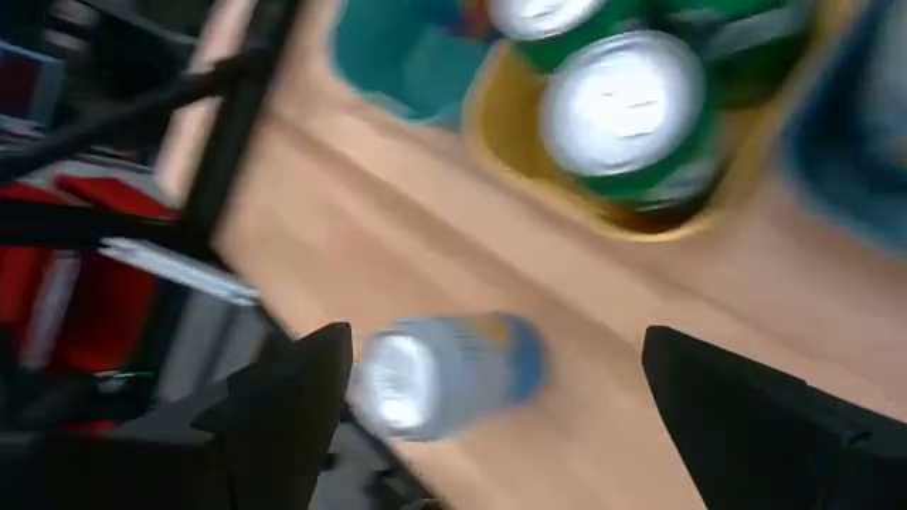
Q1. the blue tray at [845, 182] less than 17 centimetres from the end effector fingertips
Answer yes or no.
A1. no

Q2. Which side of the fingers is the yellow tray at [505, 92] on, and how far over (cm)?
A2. Maybe 2 centimetres right.

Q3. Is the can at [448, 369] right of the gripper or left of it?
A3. Pretty sure it's left.

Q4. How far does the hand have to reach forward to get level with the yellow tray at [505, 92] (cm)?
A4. Approximately 19 centimetres.

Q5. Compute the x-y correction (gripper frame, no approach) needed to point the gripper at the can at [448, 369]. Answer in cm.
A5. It's 1 centimetre left and 7 centimetres down in the gripper's frame.

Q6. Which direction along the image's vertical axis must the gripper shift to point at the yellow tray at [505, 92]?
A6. In the picture, up.

